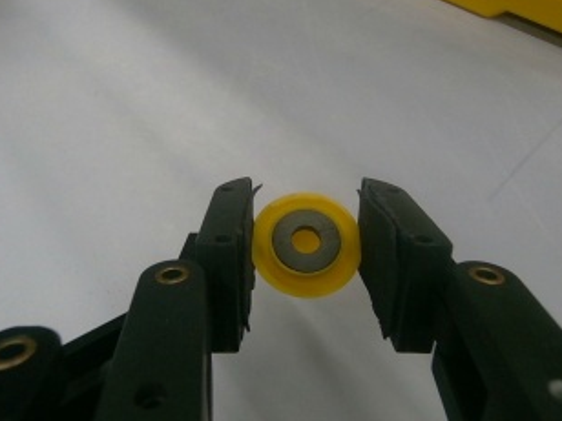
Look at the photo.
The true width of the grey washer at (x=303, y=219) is 15 millimetres.
